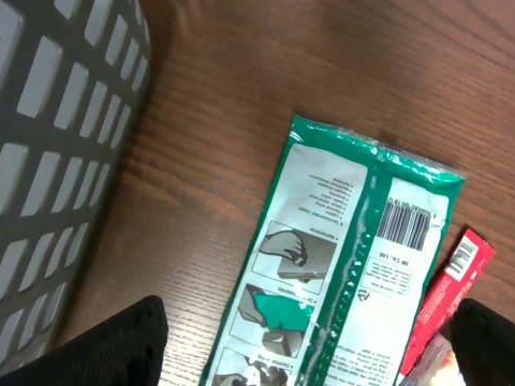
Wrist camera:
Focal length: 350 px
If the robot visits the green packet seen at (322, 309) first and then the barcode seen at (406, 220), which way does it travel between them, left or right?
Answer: right
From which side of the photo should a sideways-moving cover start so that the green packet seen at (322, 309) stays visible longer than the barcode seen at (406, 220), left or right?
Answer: right
